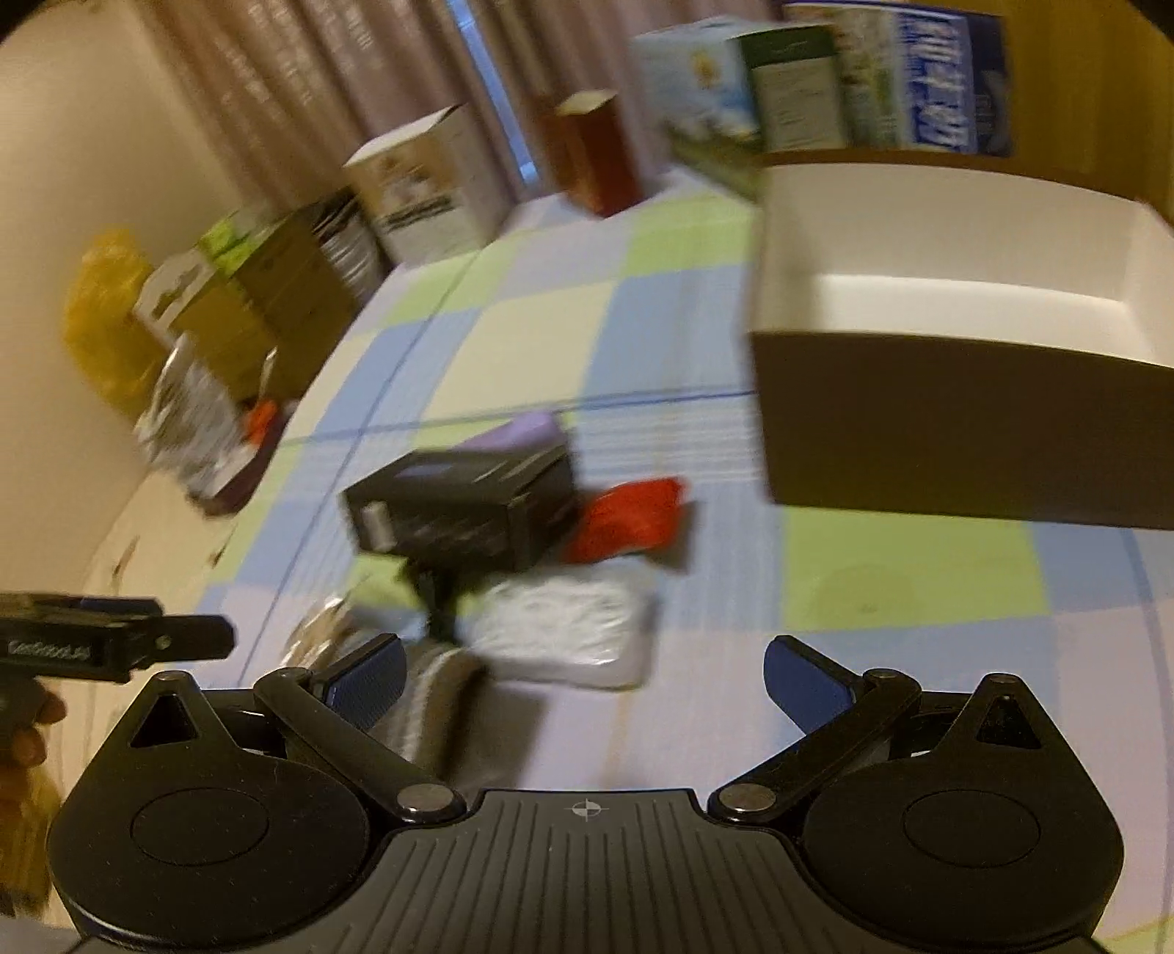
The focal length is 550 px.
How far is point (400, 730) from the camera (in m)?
0.222
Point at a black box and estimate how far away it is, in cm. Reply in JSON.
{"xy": [438, 508], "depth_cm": 28.6}
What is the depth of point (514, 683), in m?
0.286
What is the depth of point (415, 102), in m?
1.216
